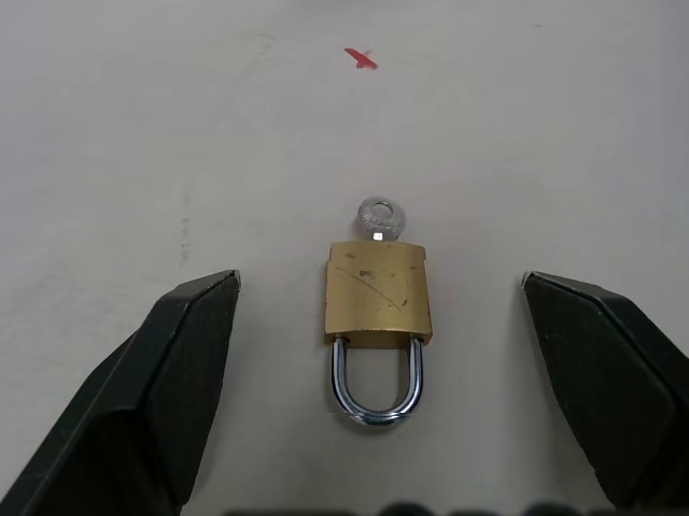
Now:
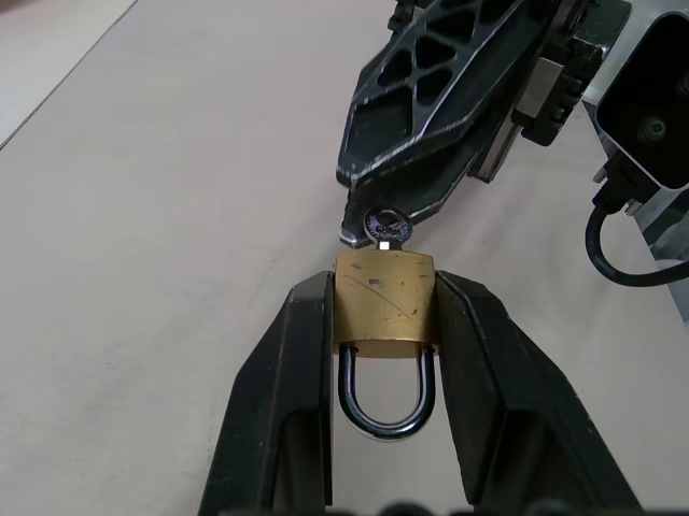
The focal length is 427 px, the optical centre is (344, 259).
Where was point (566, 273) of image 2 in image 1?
[654, 49]
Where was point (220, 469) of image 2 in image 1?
on the gripper
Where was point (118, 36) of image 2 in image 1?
out of view
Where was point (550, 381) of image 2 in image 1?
on the gripper
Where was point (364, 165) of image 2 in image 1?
moved
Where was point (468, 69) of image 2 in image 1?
moved
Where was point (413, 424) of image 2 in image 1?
on the gripper
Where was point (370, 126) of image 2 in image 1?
moved
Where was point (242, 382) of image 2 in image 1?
on the gripper
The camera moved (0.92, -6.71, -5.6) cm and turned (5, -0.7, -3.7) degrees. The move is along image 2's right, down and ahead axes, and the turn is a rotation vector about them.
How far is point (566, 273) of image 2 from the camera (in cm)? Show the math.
Same point in image 1: (654, 49)
Lens distortion: small
Corrected for the turn = (654, 49) rotated by (-5, 0.7, 3.7) degrees = (662, 112)
Shift in y = 112 - 273 = -161 px
Pixels from centre = 112 - 259 = -147 px
Depth = (focal length * move down - pixels from centre * move ahead) / shift = (427 * (-6.71) - (-147) * (-5.6)) / (-161) = (-2865.17 - 823.2) / (-161) = -3688.37 / (-161) = 22.9 cm
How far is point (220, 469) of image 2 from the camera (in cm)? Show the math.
Same point in image 1: it moves with the camera, so can't triangulate
Estimated depth ≈ 5.4 cm
